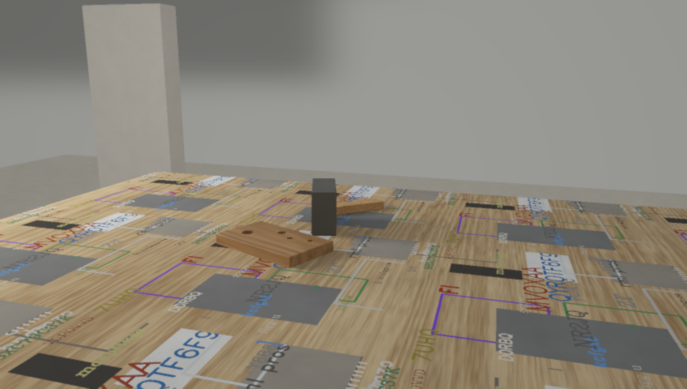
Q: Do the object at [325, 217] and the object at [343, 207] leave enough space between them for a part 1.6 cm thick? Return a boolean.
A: false
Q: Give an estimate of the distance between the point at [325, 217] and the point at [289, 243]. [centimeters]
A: 6.7
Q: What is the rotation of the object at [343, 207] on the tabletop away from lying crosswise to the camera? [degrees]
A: 27
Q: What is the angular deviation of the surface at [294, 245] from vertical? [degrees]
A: 90
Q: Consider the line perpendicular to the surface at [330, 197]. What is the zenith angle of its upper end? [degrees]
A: 89
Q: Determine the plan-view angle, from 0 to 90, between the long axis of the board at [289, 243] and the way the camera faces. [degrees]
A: 51
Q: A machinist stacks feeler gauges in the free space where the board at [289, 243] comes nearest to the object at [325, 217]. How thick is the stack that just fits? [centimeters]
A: 2.2
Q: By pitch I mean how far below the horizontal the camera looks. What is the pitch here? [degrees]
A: 14
